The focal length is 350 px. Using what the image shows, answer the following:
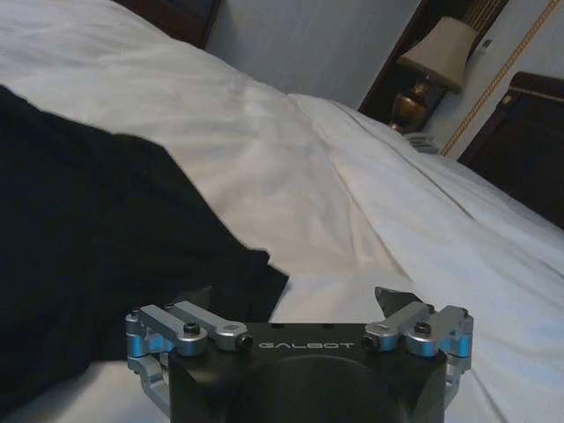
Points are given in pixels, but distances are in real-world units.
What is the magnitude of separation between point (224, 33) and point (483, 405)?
3292mm

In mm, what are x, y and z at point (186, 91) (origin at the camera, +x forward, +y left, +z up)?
(675, 180, 241)

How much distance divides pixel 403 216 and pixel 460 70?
6.222 ft

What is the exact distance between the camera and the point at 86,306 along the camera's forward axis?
20.2 centimetres

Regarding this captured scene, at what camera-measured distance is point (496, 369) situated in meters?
0.313

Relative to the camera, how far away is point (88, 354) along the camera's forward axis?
18.0 centimetres

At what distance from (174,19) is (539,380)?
9.463 ft

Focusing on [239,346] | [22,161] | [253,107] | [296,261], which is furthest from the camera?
[253,107]

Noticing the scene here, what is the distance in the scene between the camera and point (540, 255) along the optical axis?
0.451 m

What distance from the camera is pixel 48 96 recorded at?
388mm

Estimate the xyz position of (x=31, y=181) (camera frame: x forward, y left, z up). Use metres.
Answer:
(0.251, 0.181, 0.024)

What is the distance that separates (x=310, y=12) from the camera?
2.990m

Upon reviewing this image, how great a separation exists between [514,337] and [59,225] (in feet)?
1.334

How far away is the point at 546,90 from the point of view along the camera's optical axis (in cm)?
153.1

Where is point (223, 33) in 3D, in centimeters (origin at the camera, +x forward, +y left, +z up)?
(300.1, 47.7, 158.4)

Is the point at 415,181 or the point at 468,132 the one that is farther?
the point at 468,132

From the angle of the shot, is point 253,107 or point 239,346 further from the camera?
point 253,107

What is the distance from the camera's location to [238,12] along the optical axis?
293.7 centimetres

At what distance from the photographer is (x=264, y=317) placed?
0.841 feet

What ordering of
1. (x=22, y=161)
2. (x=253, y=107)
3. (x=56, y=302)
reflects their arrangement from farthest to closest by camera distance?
(x=253, y=107)
(x=22, y=161)
(x=56, y=302)

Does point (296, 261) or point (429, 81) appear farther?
point (429, 81)

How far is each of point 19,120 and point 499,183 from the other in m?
1.838

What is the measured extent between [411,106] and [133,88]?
1.973 m
